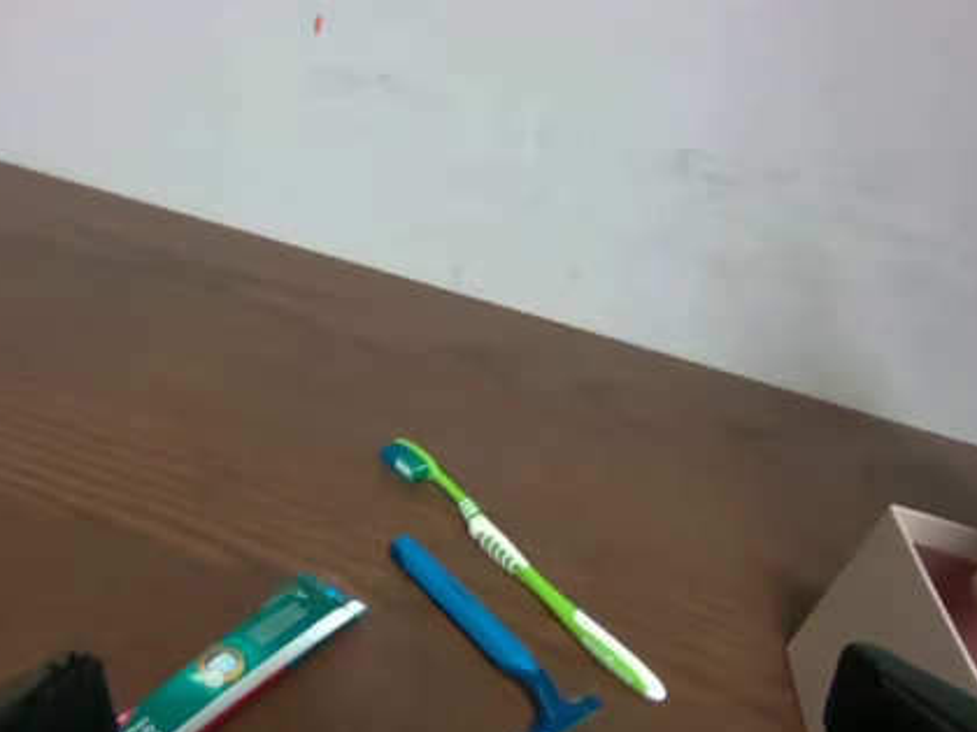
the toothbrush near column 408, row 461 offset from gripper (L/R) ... Left by 24 mm.
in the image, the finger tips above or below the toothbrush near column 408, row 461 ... Below.
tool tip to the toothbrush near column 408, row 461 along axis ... 277 mm.
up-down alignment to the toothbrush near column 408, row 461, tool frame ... Down by 122 mm.
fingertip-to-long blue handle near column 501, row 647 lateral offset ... Right by 19 mm.
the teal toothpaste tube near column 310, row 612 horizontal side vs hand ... Left.
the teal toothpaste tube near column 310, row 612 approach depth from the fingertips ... 162 mm.
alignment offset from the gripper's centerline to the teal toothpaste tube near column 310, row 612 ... Left by 56 mm / down by 126 mm.
